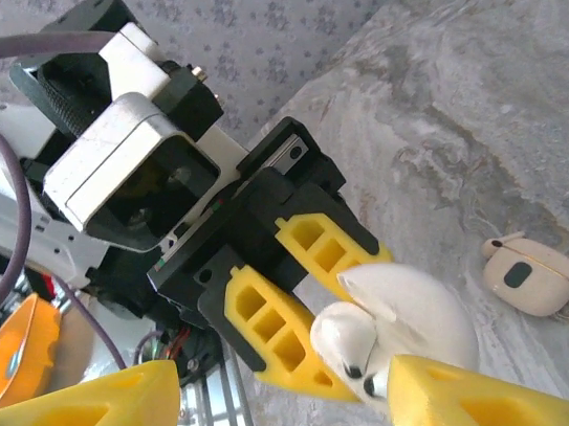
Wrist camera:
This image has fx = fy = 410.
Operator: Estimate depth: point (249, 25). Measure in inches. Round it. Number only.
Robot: 26
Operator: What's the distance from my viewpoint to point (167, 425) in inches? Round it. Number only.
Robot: 3
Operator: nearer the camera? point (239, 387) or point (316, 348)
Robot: point (316, 348)
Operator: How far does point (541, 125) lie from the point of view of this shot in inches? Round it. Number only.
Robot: 14
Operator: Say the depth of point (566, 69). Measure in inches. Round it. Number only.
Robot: 14
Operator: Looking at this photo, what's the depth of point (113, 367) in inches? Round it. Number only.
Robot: 23
